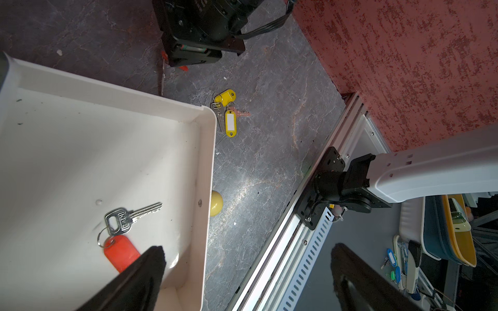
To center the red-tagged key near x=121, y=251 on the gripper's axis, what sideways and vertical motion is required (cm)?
left: 13.0 and down: 7.8
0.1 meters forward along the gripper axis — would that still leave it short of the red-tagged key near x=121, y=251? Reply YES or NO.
NO
